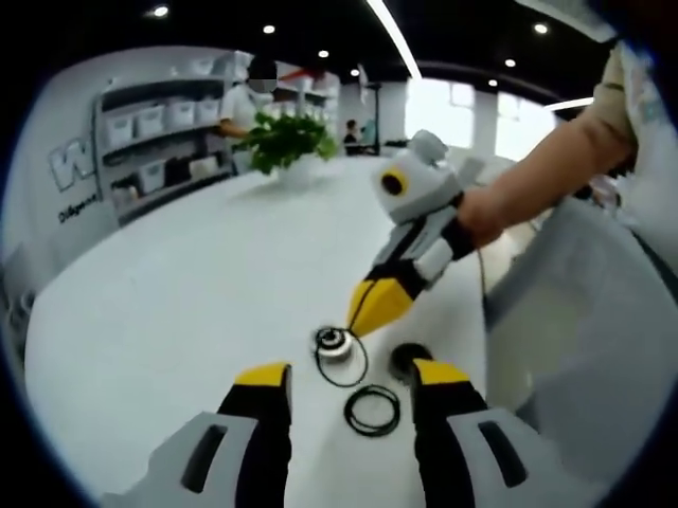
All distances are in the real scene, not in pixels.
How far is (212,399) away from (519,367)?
13.02 inches

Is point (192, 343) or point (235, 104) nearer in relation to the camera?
point (192, 343)

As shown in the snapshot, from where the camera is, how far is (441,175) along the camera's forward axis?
16.7 cm

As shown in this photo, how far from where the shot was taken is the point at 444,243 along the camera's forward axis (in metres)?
0.158

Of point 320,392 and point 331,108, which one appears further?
point 331,108

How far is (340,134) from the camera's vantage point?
4376mm

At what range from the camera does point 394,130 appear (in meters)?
4.276

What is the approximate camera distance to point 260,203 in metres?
0.645

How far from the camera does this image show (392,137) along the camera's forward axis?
434.7 cm

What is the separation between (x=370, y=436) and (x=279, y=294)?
211 mm

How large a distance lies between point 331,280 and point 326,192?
0.483 metres

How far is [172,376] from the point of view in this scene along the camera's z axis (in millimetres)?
167

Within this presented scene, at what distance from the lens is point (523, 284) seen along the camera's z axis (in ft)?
0.744

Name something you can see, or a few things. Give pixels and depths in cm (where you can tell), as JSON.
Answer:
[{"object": "wheel", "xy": [331, 339], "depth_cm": 20.9}, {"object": "ring", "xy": [344, 365]}]

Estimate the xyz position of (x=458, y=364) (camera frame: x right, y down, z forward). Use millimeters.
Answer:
(116, 108, 195)

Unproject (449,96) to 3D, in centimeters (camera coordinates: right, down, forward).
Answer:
(221.8, -350.0, 348.9)

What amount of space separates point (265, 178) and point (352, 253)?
84.8 centimetres

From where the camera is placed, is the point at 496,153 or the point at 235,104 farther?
the point at 496,153
